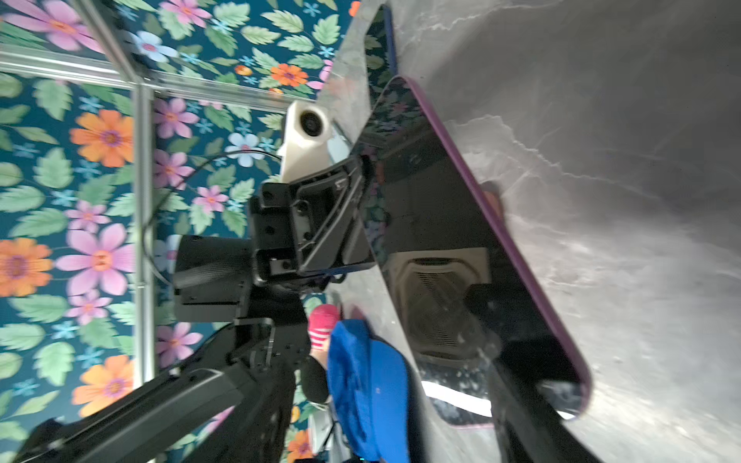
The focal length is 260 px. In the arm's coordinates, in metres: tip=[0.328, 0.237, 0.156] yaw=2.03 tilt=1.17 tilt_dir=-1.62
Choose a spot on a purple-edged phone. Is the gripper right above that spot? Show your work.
Purple-edged phone: at (477, 315)
Going straight down, the gripper lands at: (459, 350)
Gap right in the image ≈ 0.009 m
Gap up in the image ≈ 0.016 m
Image right, in the arm's axes = (cos(yaw), sin(yaw)) = (cos(2.03), sin(2.03)) = (-0.443, 0.896)
Image up, in the arm's axes = (-sin(yaw), cos(yaw)) = (-0.896, -0.443)
Move = gap right × image right + gap up × image up = 0.009 × (-0.443, 0.896) + 0.016 × (-0.896, -0.443) = (-0.018, 0.001) m
New position = tip + move = (0.328, 0.237) + (-0.018, 0.001) = (0.310, 0.238) m
Length of the move = √((-0.018)² + 0.001²) = 0.018 m
Lined up (within 0.02 m)? 0.018 < 0.02, so yes
